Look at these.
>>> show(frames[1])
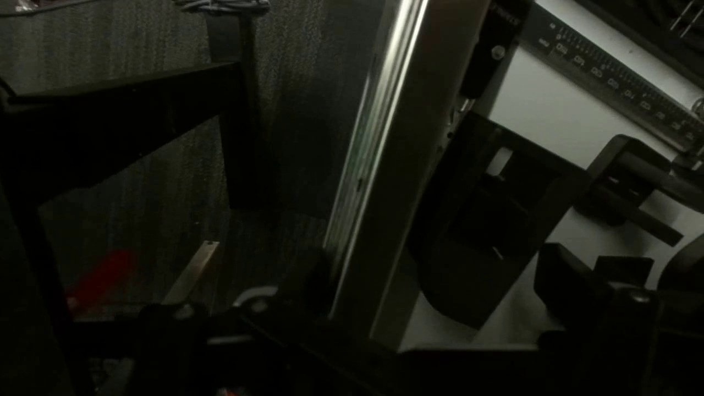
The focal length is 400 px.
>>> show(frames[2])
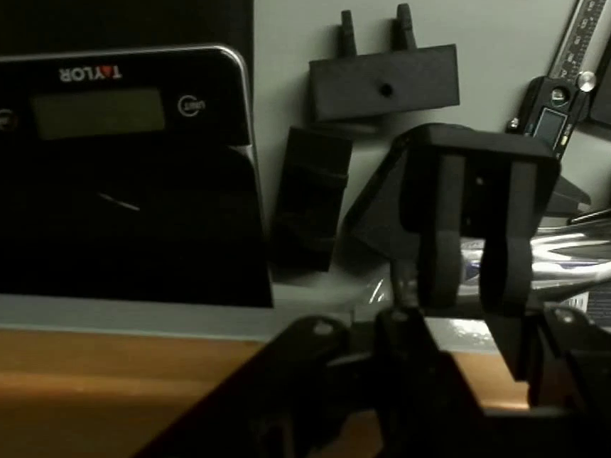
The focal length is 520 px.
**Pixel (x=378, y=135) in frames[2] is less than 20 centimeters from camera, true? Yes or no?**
no

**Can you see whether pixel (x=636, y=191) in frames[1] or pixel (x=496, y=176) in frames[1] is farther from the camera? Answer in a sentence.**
Comparing how far pixel (x=636, y=191) in frames[1] and pixel (x=496, y=176) in frames[1] are from the camera, the farther is pixel (x=636, y=191) in frames[1].

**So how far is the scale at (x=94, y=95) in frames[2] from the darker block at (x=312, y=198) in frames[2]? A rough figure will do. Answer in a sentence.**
Measured point to point, the scale at (x=94, y=95) in frames[2] and the darker block at (x=312, y=198) in frames[2] are 12 centimeters apart.

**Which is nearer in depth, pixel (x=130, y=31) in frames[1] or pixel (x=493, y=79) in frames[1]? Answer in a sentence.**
In the depth comparison of pixel (x=130, y=31) in frames[1] and pixel (x=493, y=79) in frames[1], the closer one is pixel (x=493, y=79) in frames[1].

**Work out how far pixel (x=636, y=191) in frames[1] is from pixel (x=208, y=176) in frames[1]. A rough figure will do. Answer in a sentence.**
The direct distance between pixel (x=636, y=191) in frames[1] and pixel (x=208, y=176) in frames[1] works out to 97 centimeters.

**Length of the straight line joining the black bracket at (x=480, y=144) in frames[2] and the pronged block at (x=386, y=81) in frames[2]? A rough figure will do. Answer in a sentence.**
The distance separating the black bracket at (x=480, y=144) in frames[2] and the pronged block at (x=386, y=81) in frames[2] is roughly 14 centimeters.

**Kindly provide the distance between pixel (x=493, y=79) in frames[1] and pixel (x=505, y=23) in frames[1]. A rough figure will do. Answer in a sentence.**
A string stretched from pixel (x=493, y=79) in frames[1] to pixel (x=505, y=23) in frames[1] would measure 2 centimeters.

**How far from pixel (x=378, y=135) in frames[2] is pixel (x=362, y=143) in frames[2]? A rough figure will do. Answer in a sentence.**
The Euclidean distance from pixel (x=362, y=143) in frames[2] to pixel (x=378, y=135) in frames[2] measures 1 centimeter.

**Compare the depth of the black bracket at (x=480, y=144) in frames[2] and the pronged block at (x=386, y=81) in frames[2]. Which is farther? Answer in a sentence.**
Between the pronged block at (x=386, y=81) in frames[2] and the black bracket at (x=480, y=144) in frames[2], the one that lies farther from the camera is the pronged block.

